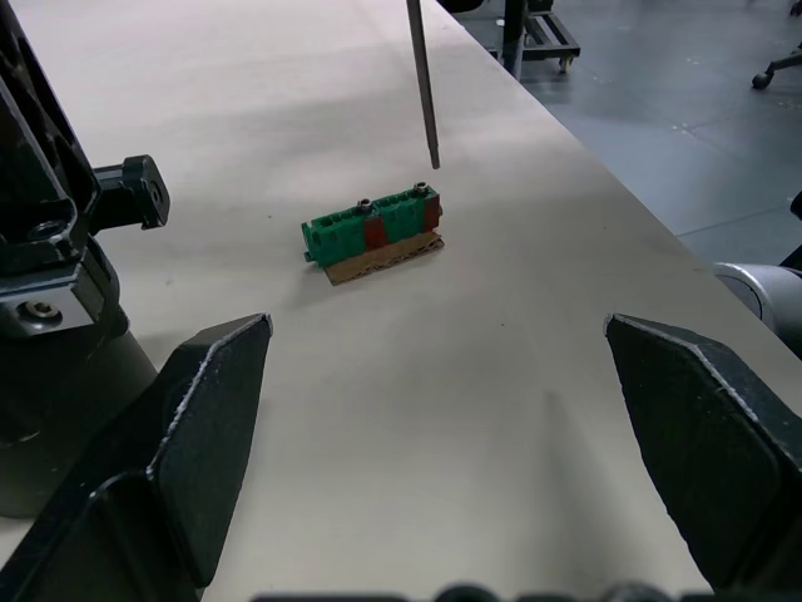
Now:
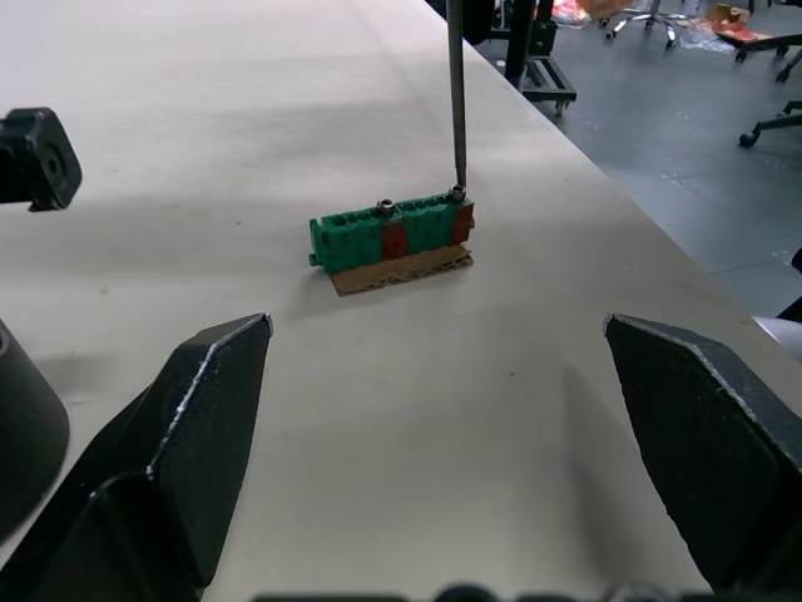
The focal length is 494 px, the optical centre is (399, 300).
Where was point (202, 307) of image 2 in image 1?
[213, 304]
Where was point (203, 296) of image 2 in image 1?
[213, 294]
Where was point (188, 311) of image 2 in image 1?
[201, 309]
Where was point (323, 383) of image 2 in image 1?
[322, 365]
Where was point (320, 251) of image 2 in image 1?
[312, 249]
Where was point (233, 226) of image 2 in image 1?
[236, 226]
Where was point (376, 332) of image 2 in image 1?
[367, 317]
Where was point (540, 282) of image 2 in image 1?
[516, 260]
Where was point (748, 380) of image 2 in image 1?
on the gripper
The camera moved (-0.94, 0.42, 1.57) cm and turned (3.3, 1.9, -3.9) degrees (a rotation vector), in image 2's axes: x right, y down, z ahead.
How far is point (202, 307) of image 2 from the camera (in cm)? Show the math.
Match in image 1: (213, 304)
Lens distortion: small
Corrected for the turn = (213, 304) rotated by (-3.3, -1.9, 3.9) degrees = (193, 319)
Shift in y = 319 - 307 = 12 px
Pixels from centre = 319 - 300 = 19 px
Depth = (focal length * move down - pixels from centre * move ahead) / shift = (494 * 0.42 - 19 * 1.57) / 12 = (207.48 - 29.83) / 12 = 177.65 / 12 = 14.8 cm
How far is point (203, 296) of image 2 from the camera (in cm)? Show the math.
Match in image 1: (213, 294)
Lens distortion: small
Corrected for the turn = (213, 294) rotated by (-3.3, -1.9, 3.9) degrees = (194, 309)
Shift in y = 309 - 296 = 13 px
Pixels from centre = 309 - 300 = 9 px
Depth = (focal length * move down - pixels from centre * move ahead) / shift = (494 * 0.42 - 9 * 1.57) / 13 = (207.48 - 14.13) / 13 = 193.35 / 13 = 14.9 cm
